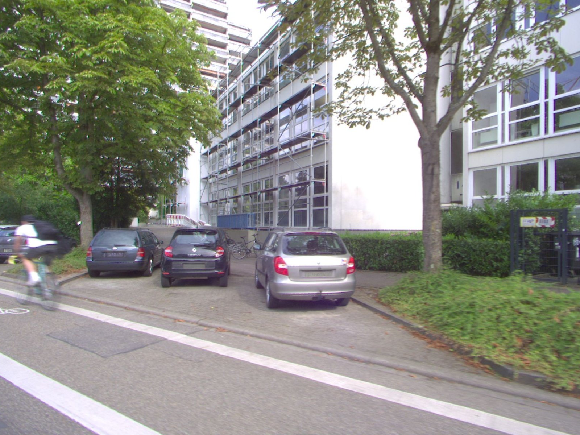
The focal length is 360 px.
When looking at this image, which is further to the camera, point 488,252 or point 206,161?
point 206,161

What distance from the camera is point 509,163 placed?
1555cm

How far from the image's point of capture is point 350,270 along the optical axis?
6291mm

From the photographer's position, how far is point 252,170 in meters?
22.9

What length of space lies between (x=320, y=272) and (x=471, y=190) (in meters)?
14.0

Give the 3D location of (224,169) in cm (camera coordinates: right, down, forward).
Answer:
(-474, -330, 2602)

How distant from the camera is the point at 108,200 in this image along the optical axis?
2098 cm

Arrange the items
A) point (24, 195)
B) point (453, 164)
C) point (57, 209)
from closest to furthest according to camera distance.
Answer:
point (453, 164)
point (57, 209)
point (24, 195)

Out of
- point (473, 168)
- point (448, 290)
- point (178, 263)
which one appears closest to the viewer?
point (448, 290)

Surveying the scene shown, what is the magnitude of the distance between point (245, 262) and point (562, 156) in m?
13.4

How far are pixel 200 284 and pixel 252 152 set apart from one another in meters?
14.7

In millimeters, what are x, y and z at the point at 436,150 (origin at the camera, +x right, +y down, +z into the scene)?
(2843, -1234, 6780)

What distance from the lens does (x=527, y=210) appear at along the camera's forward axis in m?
10.2

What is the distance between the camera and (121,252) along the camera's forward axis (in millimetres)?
10319

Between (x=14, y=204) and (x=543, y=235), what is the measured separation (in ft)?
110

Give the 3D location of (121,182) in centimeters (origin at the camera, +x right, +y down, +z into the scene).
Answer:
(-931, -183, 2016)

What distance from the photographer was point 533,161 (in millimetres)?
14688

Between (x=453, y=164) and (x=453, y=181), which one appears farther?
(x=453, y=164)

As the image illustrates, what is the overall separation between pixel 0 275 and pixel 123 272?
10.7ft

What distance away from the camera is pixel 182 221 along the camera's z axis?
2963 cm

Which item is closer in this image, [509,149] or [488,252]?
[488,252]

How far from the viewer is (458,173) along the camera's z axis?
841 inches

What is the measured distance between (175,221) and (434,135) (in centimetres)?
2664
